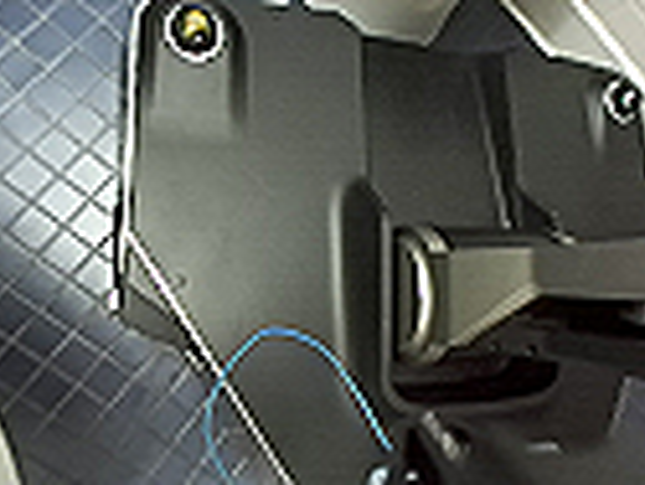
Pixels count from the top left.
proximity winner the surface at (554,167) vs the surface at (379,332) = the surface at (379,332)
Euclidean distance the surface at (384,193) to the surface at (379,332) = 17 centimeters
distance camera to the surface at (384,193) = 51 centimeters
d(the surface at (611,394), the surface at (327,260)) = 36 centimeters
the surface at (343,110) distance from the surface at (554,167) = 27 centimeters
the surface at (611,394) z-depth = 51 centimeters
range to the surface at (301,255) = 44 centimeters
camera depth of the surface at (327,260) = 44 centimeters
